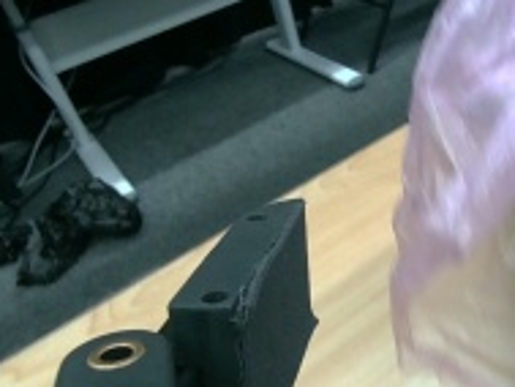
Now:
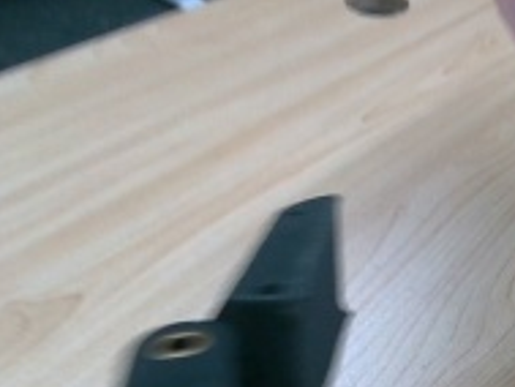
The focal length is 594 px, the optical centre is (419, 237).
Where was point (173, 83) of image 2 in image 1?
[367, 226]
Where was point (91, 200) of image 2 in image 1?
[316, 350]
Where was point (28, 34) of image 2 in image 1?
[211, 117]
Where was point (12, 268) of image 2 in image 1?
out of view
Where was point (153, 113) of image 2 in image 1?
[355, 259]
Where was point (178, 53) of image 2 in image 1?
[368, 194]
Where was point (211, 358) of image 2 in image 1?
on the gripper
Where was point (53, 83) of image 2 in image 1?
hidden
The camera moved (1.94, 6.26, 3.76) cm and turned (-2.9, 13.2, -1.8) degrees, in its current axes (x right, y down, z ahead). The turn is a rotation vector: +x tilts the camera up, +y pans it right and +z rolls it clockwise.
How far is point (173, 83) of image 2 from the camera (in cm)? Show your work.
Match in image 1: (367, 226)
Lens distortion: small
With the camera's turn undone = (367, 226) rotated by (2.9, -13.2, 1.8) degrees = (224, 191)
Shift in y = 191 − 83 = 108 px
Pixels from centre = 191 − 237 = -46 px
Depth = (focal length × move down − pixels from centre × move ahead) ÷ shift = (594 × 6.26 − (-46) × 3.76) ÷ 108 = (3718.44 − (-172.96)) ÷ 108 = 3891.4 ÷ 108 = 36.0 cm
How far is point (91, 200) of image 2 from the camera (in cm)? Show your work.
Match in image 1: (316, 350)
Lens distortion: small
With the camera's turn undone = (316, 350) rotated by (2.9, -13.2, 1.8) degrees = (165, 320)
Shift in y = 320 − 200 = 120 px
Pixels from centre = 320 − 237 = 83 px
Depth = (focal length × move down − pixels from centre × move ahead) ÷ shift = (594 × 6.26 − 83 × 3.76) ÷ 120 = (3718.44 − 312.08) ÷ 120 = 3406.36 ÷ 120 = 28.4 cm
